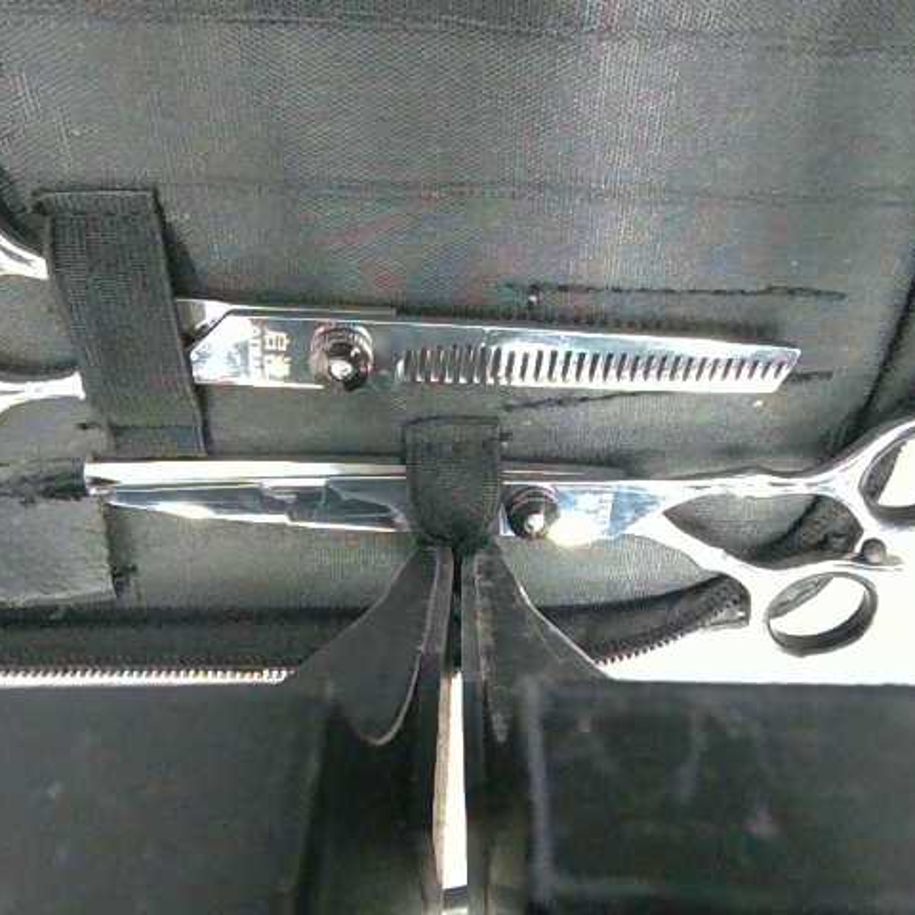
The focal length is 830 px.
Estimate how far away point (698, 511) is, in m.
0.15
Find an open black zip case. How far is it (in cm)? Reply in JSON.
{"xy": [517, 170], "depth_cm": 11.5}
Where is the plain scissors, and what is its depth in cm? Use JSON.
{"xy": [574, 509], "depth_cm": 14.2}
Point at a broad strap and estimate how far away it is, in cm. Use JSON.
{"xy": [117, 317], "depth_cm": 11.6}
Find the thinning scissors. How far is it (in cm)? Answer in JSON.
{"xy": [496, 361], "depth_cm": 12.7}
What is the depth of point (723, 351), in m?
0.13
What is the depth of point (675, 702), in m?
0.03
